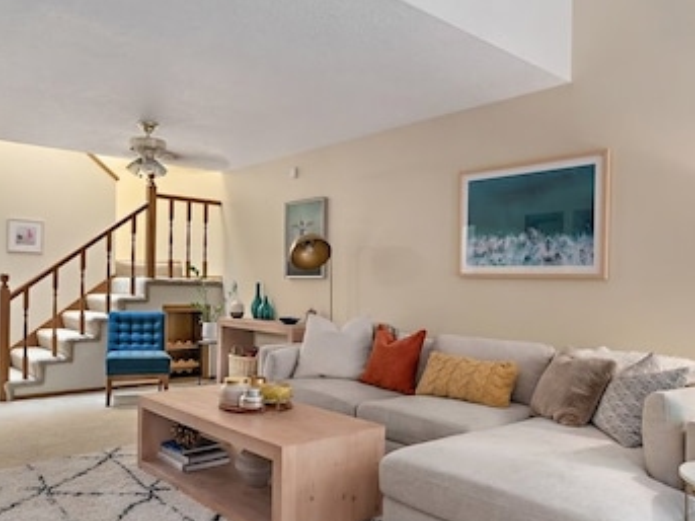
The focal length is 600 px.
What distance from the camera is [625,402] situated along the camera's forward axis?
8.58 ft

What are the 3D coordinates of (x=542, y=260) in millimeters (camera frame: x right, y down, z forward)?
(1231, 6, 3794)

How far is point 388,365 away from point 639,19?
8.21ft

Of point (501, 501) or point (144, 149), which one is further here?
point (144, 149)

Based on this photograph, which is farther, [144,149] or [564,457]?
[144,149]

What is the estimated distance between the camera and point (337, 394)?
12.3 feet

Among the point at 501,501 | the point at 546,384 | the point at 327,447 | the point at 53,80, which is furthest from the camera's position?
the point at 53,80

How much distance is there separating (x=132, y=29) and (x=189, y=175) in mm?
5663

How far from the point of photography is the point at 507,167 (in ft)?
13.0

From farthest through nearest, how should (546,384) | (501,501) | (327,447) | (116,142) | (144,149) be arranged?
1. (116,142)
2. (144,149)
3. (546,384)
4. (327,447)
5. (501,501)

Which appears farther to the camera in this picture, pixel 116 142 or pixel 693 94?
pixel 116 142

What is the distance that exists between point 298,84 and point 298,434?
2.24 metres

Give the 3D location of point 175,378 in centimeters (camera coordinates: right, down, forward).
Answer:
(-201, 138, 690)

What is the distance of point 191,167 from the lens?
6.68 m

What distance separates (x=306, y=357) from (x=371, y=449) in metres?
1.69

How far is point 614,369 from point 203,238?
5.33m

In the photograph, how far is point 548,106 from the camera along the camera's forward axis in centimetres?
377

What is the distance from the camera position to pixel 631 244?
11.1 feet

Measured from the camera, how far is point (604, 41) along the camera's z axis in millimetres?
3476

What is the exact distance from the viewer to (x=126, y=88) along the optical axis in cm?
394

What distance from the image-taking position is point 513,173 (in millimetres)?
3933

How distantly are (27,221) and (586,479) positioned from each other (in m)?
6.65

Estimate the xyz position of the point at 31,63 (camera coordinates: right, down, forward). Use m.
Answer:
(-1.82, -1.12, 3.48)
